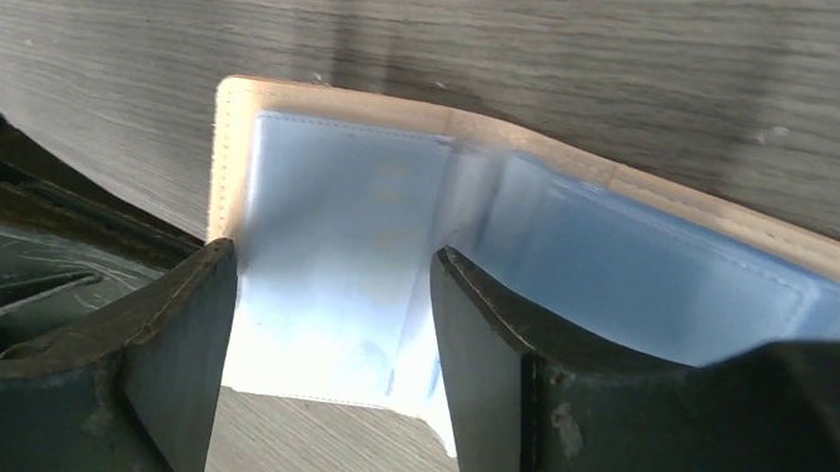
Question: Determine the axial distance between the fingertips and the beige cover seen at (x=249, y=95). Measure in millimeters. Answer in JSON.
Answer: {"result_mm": 22}

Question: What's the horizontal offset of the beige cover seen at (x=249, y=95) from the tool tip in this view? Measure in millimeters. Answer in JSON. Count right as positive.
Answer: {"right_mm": -20}

